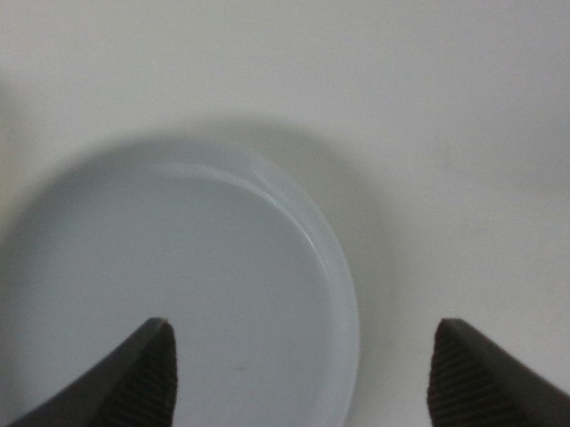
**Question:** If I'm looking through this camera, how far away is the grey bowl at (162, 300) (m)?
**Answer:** About 0.25 m

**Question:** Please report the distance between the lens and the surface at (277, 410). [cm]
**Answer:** About 23 cm

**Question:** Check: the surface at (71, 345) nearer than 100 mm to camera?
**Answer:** No

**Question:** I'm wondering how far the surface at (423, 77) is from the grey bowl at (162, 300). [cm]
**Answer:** About 16 cm

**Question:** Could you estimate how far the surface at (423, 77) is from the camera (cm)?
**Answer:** About 26 cm

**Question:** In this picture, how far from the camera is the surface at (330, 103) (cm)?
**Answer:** About 27 cm

